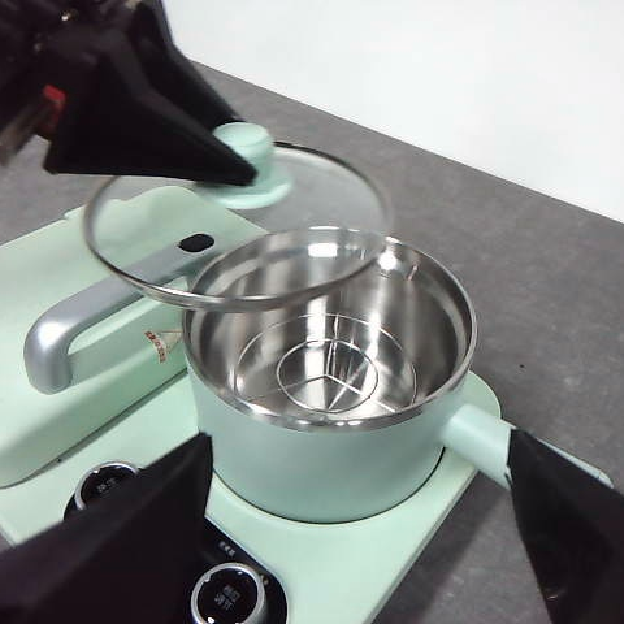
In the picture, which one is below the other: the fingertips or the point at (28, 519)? The point at (28, 519).
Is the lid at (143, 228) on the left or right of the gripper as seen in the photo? Left.
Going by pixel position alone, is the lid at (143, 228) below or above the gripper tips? Above.
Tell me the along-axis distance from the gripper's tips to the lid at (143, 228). 13.2 in.
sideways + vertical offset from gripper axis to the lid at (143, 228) 6.5 in left and 1.2 in down.
